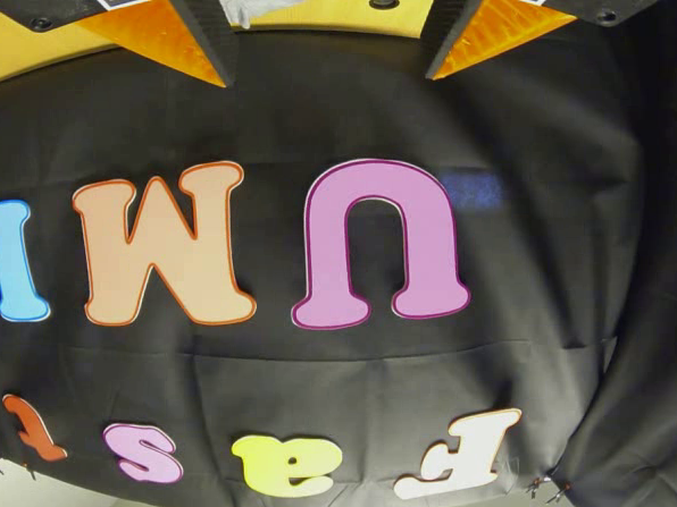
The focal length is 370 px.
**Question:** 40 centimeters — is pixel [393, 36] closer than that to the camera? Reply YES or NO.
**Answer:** NO

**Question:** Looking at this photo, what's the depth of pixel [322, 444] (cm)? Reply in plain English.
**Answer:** The range from the camera to pixel [322, 444] is 67.6 centimeters.

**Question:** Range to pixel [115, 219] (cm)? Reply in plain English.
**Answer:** The z-distance from the camera to pixel [115, 219] is 56.3 centimeters.

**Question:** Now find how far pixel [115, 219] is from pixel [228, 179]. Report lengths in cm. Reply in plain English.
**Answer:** The estimated distance from pixel [115, 219] to pixel [228, 179] is 22.9 centimeters.

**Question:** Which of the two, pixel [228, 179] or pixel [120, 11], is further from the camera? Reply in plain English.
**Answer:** Out of pixel [228, 179] and pixel [120, 11], the one further from the camera is pixel [228, 179].

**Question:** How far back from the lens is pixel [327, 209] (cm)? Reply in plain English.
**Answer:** Pixel [327, 209] lies at roughly 59.9 centimeters from the camera.

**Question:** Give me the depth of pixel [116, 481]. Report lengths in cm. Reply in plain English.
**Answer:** The picture puts pixel [116, 481] at a depth of 67.9 centimeters.

